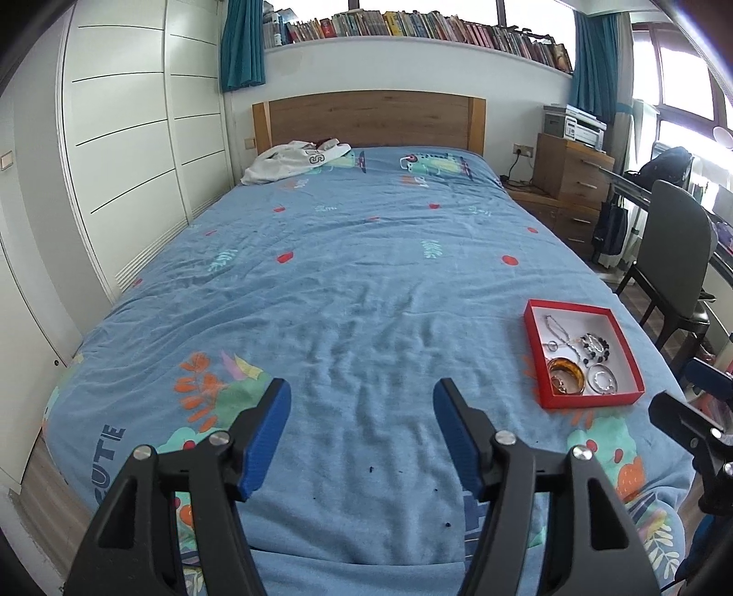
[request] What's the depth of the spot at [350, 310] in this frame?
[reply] Estimated at 483 millimetres.
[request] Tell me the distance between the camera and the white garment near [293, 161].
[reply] Somewhere near 1340 millimetres.
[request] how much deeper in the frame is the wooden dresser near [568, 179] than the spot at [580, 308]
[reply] About 884 millimetres further away.
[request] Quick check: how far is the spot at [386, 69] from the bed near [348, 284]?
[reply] My estimate is 1709 millimetres.
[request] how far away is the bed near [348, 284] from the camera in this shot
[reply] 538 millimetres from the camera.
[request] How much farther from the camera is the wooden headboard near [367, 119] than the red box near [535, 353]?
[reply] About 1144 millimetres.
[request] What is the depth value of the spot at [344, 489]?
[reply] Its depth is about 266 millimetres.
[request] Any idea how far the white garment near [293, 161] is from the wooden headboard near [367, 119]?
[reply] Best guess: 611 millimetres.
